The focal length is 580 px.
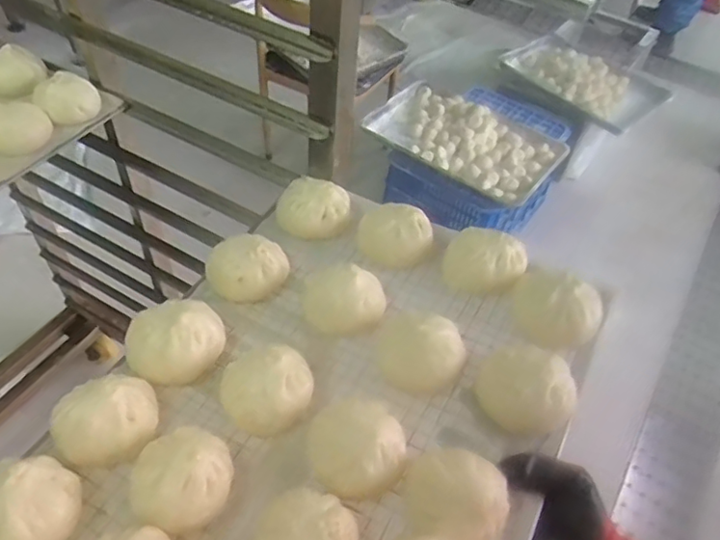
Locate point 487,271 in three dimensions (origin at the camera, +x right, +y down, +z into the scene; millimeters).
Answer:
(127, 1, 578)

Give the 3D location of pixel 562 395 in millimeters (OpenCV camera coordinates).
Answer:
(164, 102, 471)

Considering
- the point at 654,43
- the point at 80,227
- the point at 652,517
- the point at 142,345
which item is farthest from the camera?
the point at 654,43

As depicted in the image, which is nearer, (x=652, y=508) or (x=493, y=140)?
(x=652, y=508)

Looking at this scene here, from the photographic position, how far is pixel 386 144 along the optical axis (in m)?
1.77

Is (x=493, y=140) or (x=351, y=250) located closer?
(x=351, y=250)

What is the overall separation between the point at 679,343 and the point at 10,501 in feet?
5.92

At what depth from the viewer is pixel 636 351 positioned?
173.4 centimetres

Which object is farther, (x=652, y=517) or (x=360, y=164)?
(x=360, y=164)

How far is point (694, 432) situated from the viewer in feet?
5.04

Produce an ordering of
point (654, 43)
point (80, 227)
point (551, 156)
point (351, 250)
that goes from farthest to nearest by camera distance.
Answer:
point (654, 43)
point (551, 156)
point (80, 227)
point (351, 250)

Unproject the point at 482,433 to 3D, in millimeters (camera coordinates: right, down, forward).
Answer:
(105, 140, 498)

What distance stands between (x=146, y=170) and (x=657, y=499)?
1428 mm

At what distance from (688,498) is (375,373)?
1321mm

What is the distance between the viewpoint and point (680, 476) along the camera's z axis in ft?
4.86

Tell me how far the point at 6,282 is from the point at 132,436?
1.71 metres

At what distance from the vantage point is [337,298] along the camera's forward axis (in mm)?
546

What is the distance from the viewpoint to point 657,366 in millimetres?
1722

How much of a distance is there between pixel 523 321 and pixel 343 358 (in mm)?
176

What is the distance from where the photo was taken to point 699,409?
159.3 cm

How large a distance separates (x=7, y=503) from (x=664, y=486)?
153.0 cm

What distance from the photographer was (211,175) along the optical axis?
3.011ft

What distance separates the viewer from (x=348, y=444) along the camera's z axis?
0.46m
